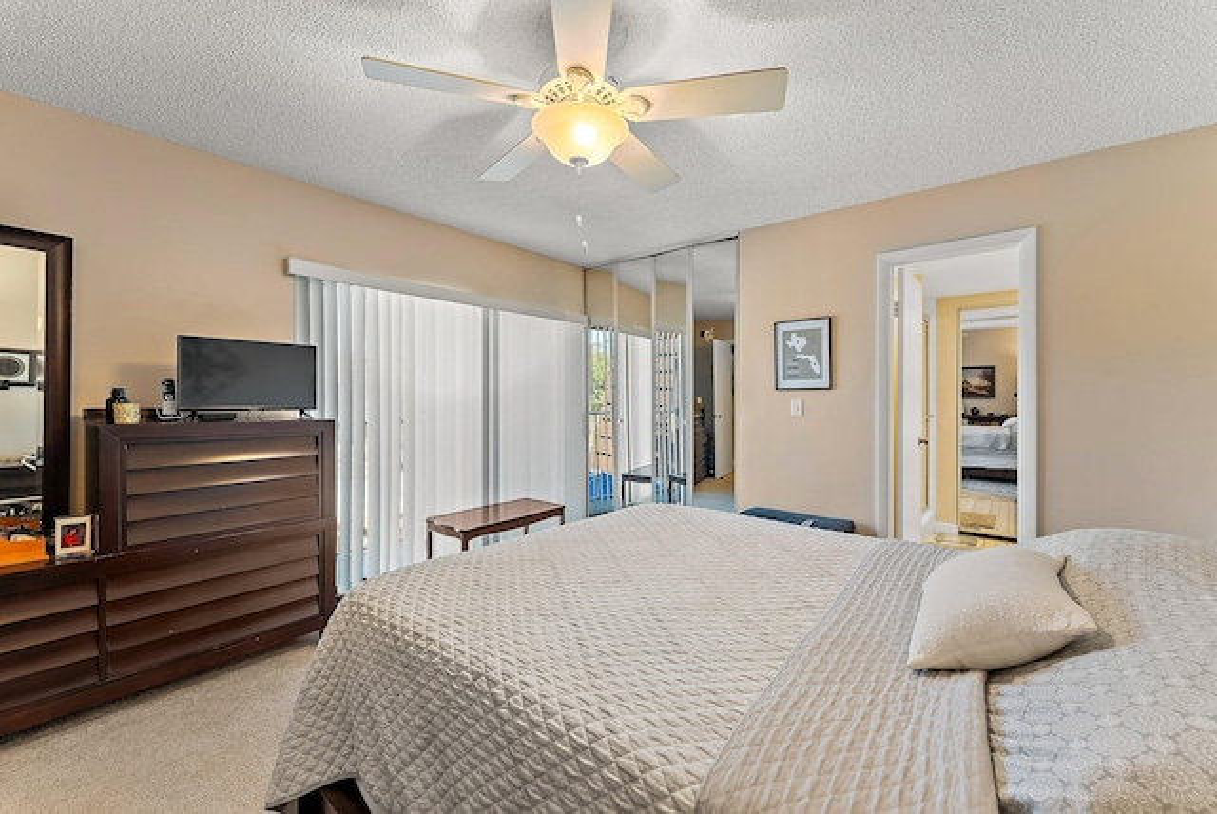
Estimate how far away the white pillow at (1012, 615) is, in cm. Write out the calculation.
Opposite edges: (906, 661), (1097, 627)
Real span: about 36.9 cm
Apparent span = sqrt((1097 - 906)^2 + (661 - 627)^2) = 194 px
Focal length: about 530 px
Distance = focal length * real span / apparent span = 530 * 36.9 / 194 = 100.8 cm
